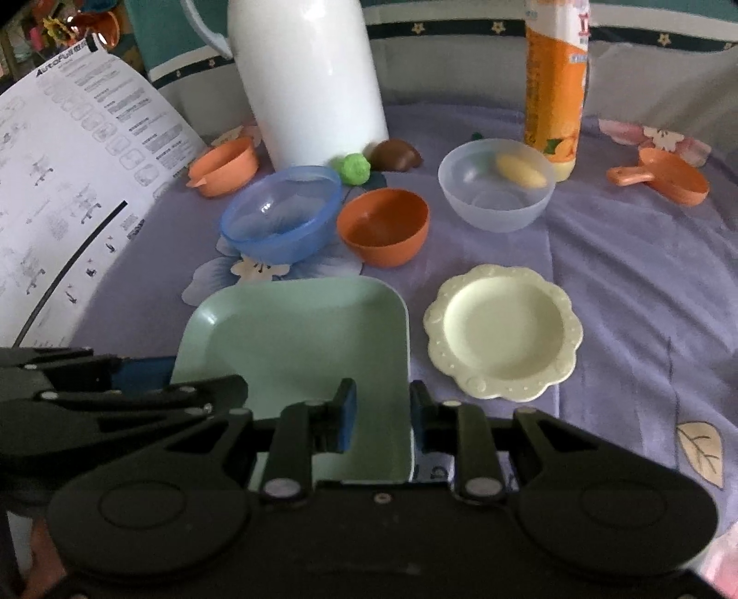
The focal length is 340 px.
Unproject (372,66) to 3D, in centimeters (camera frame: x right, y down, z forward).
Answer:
(-1.0, -25.3, 30.2)

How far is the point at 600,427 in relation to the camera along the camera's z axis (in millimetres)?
150

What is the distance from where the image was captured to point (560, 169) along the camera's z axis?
0.891ft

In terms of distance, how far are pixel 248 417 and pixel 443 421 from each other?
0.06m

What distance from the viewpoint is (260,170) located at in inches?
15.57

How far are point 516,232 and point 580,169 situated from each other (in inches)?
5.18

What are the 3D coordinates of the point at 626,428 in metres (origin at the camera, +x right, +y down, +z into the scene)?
(0.136, 0.070, 0.145)

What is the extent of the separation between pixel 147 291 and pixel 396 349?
28.5 centimetres

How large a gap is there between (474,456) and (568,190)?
0.29m

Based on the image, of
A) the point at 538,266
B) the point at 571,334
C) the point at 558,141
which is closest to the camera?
the point at 571,334

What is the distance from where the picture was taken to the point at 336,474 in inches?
5.78

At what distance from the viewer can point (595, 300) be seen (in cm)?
19.9

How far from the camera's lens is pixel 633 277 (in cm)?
20.1

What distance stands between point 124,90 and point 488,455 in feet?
2.48

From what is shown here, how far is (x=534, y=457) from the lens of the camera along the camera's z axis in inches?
2.53

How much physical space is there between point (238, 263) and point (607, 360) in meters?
0.30

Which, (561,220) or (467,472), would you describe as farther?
(561,220)

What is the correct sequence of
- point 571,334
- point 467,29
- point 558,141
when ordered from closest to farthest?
point 571,334, point 558,141, point 467,29

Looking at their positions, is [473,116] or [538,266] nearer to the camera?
[538,266]

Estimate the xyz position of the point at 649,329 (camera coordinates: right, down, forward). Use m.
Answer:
(0.178, 0.017, 0.175)

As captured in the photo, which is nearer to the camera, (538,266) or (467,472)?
(467,472)

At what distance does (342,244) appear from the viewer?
276 mm

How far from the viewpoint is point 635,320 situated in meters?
0.18
